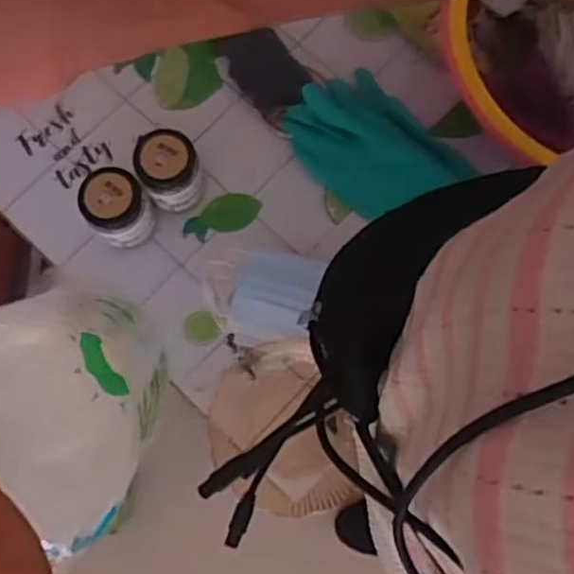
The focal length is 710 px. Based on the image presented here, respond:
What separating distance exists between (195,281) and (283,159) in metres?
0.177

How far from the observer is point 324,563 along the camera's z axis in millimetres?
1429

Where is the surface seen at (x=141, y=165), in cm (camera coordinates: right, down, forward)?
(-15.3, -12.7, 75.3)

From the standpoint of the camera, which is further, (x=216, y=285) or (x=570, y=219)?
(x=216, y=285)

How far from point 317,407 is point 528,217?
0.219 m

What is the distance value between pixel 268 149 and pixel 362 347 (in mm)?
417

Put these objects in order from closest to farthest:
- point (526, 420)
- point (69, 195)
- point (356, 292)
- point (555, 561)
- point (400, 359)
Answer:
point (555, 561) < point (526, 420) < point (400, 359) < point (356, 292) < point (69, 195)

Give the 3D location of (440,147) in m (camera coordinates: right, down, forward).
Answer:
(0.172, -0.156, 0.790)

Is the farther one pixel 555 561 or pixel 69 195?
pixel 69 195

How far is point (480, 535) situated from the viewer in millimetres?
267

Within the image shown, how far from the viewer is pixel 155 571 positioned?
4.384ft

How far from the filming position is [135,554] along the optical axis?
133.0cm

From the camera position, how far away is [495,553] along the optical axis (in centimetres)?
25.8

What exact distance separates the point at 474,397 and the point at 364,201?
1.689 feet

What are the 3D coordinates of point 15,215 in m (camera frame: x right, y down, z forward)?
(-0.306, -0.081, 0.814)

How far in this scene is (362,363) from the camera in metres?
0.475

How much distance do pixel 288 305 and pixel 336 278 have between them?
0.883ft

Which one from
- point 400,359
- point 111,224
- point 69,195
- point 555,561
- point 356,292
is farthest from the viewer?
point 69,195

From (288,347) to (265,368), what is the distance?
3.3cm

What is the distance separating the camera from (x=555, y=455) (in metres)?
0.245

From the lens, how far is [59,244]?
31.81 inches

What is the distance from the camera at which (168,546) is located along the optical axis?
136.1 centimetres

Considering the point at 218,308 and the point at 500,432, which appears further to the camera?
the point at 218,308
